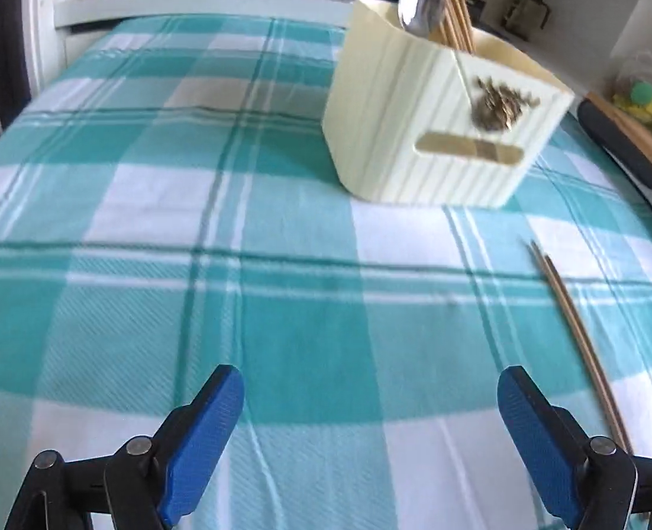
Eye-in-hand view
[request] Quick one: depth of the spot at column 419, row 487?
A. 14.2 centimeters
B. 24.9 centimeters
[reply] A
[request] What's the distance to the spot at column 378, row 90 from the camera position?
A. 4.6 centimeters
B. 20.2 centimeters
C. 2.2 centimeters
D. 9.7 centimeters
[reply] B
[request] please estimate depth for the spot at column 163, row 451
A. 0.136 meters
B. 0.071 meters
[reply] B
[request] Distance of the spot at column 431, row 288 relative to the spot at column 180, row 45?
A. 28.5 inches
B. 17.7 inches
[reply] B
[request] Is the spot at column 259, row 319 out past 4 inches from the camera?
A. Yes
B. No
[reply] A
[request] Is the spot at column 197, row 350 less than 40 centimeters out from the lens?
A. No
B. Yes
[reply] B
